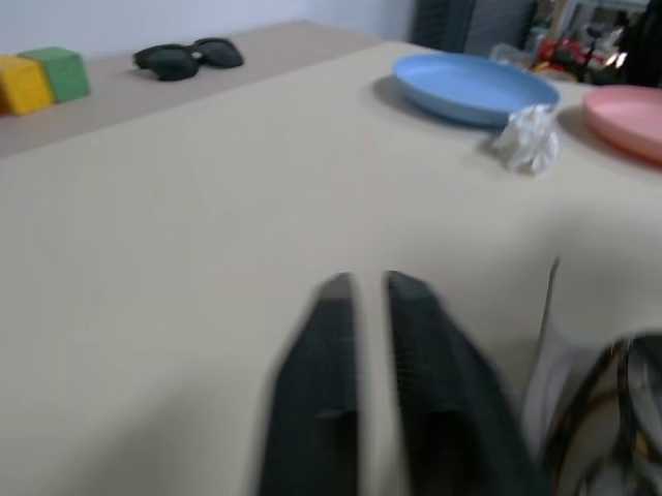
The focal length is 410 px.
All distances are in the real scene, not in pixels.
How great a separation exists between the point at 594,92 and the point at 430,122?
0.783 ft

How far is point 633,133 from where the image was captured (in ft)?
1.299

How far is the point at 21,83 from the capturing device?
377mm

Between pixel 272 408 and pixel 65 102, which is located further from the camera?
pixel 65 102

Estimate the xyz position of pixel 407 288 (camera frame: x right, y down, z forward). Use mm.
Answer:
(16, 8, 88)

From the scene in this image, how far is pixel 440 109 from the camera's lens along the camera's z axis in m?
0.436

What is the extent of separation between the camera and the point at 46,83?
15.59 inches

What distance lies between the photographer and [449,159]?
37.3 cm

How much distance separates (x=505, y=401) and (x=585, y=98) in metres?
0.509

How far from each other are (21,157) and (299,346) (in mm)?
356

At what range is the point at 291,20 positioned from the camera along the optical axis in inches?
31.43

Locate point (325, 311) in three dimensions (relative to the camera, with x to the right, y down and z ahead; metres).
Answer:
(-0.001, 0.012, 0.079)

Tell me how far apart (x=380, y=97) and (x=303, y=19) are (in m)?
0.456

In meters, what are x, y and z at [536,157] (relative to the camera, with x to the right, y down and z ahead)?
(0.182, -0.082, 0.357)

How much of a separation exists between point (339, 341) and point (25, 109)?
1.487 feet

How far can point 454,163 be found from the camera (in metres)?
0.368

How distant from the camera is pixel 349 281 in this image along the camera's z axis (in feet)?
0.296

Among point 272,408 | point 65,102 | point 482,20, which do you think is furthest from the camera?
point 482,20

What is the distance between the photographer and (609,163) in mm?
397

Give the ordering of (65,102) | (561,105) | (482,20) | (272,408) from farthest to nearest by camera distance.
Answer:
(482,20) > (561,105) > (65,102) > (272,408)

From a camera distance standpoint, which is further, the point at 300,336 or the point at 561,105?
the point at 561,105

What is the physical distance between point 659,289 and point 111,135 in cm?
43.3
